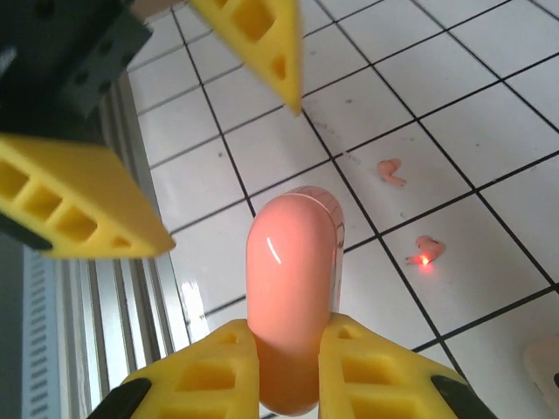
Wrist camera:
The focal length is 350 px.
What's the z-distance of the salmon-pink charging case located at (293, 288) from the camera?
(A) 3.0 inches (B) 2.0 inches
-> A
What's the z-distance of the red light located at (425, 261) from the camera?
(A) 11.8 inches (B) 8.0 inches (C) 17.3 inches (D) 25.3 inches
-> A
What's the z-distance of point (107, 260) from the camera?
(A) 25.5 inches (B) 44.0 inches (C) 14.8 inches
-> C
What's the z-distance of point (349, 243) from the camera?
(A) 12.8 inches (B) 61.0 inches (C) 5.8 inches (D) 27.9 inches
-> A
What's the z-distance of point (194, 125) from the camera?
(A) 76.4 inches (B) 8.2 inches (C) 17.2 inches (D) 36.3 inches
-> C
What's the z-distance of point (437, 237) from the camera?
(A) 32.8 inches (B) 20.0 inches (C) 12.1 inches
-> C
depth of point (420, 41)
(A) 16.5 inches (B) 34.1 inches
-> A
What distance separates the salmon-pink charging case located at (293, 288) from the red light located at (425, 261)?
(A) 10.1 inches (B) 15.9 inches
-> A
